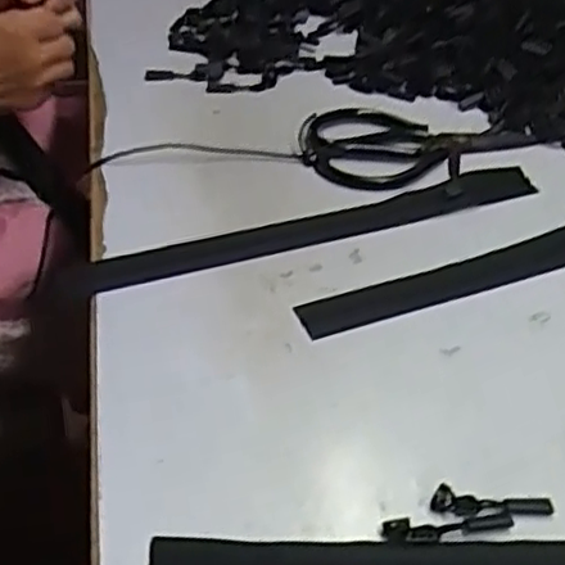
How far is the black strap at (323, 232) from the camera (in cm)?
57.9
